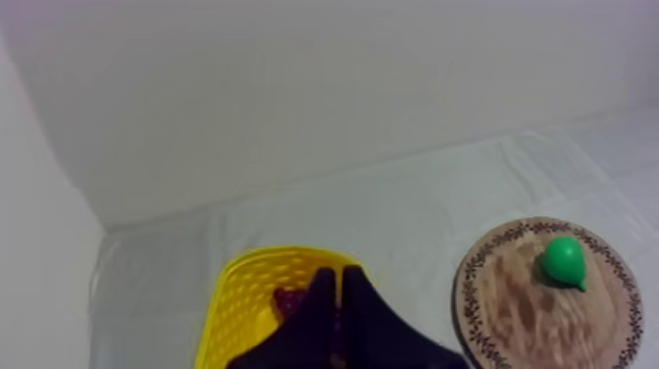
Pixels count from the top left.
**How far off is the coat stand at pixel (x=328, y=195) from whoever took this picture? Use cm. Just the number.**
no coat stand visible

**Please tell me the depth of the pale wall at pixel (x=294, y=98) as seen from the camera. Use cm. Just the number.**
59.8

